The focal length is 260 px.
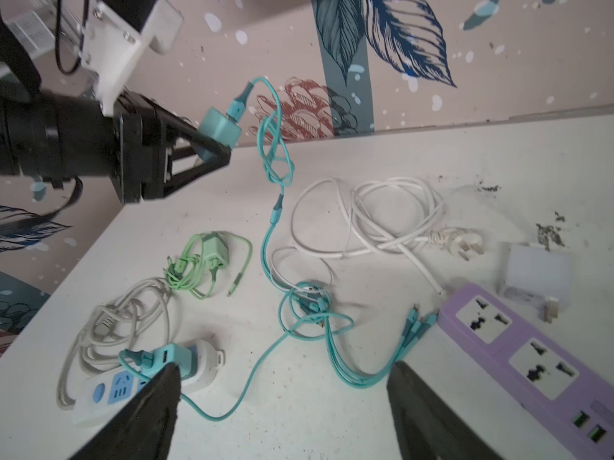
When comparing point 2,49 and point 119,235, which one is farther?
point 119,235

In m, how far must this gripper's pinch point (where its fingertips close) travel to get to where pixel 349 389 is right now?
0.224

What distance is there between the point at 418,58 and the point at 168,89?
57.3cm

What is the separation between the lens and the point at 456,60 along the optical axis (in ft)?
1.468

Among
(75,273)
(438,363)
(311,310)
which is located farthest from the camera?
(75,273)

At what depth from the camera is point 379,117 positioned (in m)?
0.546

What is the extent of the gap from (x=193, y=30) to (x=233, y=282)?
1.607 feet

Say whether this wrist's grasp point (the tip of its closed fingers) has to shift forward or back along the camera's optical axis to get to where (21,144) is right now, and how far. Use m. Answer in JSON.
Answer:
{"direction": "forward", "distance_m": 0.056}

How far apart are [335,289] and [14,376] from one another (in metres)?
0.563

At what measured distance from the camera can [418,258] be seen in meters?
0.350

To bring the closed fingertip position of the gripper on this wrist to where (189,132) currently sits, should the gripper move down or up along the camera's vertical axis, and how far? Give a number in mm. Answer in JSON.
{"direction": "up", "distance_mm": 125}

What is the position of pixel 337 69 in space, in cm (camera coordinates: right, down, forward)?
(5.6, -29.0, 50.2)

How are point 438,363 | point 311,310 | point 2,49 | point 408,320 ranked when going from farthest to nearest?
point 311,310, point 408,320, point 438,363, point 2,49

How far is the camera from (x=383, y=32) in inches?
17.47

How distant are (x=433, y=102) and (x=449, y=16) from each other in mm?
124

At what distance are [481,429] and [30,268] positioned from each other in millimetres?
812

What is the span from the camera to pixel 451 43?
43.2 cm

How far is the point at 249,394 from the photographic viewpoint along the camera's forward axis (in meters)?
0.302

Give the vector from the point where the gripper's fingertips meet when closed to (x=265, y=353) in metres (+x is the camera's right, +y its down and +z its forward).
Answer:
(-0.044, 0.097, 0.230)

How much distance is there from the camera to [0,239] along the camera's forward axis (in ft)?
1.548

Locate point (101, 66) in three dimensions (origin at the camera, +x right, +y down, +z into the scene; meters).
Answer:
(-0.148, -0.110, 0.171)

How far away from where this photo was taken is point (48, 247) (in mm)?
544

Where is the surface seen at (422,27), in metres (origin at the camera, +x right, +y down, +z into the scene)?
(0.182, -0.304, 0.426)

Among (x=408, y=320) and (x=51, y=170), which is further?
(x=408, y=320)

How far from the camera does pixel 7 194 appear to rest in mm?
478

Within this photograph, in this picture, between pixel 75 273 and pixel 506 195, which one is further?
pixel 75 273

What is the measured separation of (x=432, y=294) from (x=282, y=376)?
0.651ft
